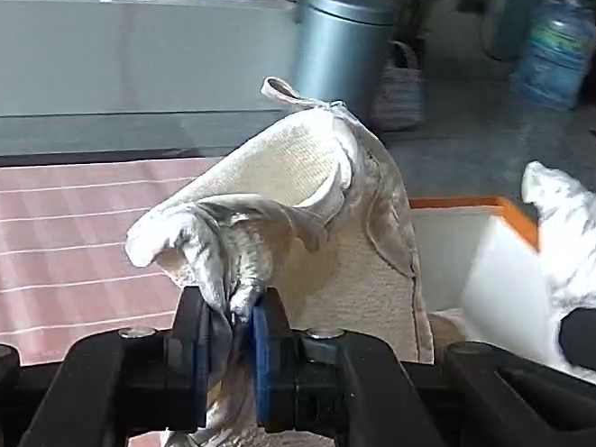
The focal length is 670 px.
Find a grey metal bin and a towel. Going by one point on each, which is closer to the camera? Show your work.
Grey metal bin: at (347, 23), depth ≈ 163.9 cm
Towel: at (302, 211), depth ≈ 16.6 cm
Comparison: 16.6 < 163.9
Closer: towel
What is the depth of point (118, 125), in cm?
170.7
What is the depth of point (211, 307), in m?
0.130
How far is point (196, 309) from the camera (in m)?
0.127
